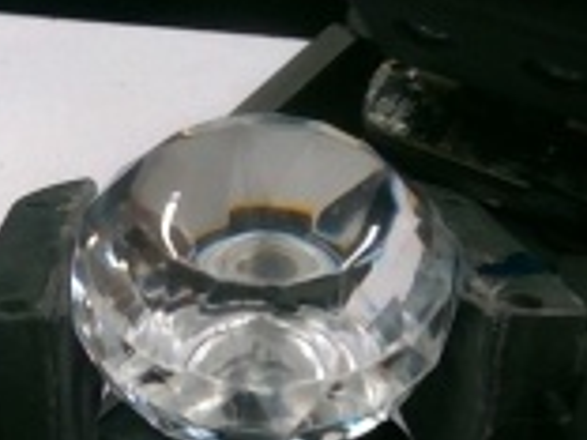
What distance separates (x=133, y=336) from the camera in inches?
3.18

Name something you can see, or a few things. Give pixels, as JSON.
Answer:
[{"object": "faceted clear crystal knob", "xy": [253, 280]}]

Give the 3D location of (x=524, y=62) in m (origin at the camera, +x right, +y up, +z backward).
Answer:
(0.031, 0.021, -0.117)

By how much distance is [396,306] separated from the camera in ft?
0.275

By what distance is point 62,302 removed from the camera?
3.23 inches

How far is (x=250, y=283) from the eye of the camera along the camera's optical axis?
81 millimetres

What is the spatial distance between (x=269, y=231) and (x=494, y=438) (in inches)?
1.24

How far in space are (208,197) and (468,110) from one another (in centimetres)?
6.3

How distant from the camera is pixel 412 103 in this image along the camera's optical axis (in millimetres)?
144

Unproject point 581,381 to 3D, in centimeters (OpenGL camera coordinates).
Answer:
(2.8, -1.6, -8.2)

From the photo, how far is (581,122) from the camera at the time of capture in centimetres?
12.6

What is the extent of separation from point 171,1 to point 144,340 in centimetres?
72.5

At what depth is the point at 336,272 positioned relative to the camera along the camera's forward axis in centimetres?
8.3

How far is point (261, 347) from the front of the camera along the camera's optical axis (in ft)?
0.256

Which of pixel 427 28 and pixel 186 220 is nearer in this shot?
pixel 186 220

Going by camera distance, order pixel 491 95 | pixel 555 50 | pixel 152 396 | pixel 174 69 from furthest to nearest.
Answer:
1. pixel 174 69
2. pixel 491 95
3. pixel 555 50
4. pixel 152 396

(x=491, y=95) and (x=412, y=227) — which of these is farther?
(x=491, y=95)

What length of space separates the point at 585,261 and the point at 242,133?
0.061 metres
